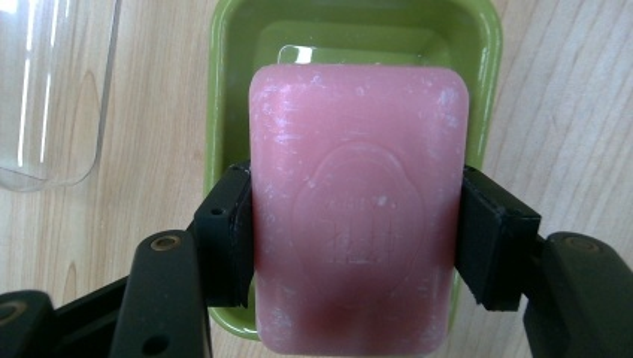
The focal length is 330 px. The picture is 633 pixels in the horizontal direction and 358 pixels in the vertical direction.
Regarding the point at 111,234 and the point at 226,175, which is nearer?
the point at 226,175

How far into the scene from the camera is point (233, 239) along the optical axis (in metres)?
0.07

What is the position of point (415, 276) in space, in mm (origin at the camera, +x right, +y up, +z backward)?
(23, -22, -74)

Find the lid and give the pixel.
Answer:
[51, 82]

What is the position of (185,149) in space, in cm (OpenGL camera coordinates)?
(-6.1, 1.4, -15.2)

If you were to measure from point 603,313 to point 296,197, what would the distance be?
54 mm

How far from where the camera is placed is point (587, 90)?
0.12 metres

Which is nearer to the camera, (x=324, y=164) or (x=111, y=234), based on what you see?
(x=324, y=164)

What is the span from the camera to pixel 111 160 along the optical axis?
6.23 inches

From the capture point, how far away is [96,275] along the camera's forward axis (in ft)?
0.55

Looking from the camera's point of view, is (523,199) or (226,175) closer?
(226,175)

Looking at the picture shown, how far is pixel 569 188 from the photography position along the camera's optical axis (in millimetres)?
131

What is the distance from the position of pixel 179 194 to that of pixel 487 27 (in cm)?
14.1

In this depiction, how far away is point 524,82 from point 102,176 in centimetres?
19.5

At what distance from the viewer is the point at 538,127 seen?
0.423 feet

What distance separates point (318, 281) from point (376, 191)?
2.5 centimetres

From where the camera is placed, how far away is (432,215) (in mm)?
70

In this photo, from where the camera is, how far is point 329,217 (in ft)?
0.23

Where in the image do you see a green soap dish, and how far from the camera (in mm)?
(224, 90), 109 mm
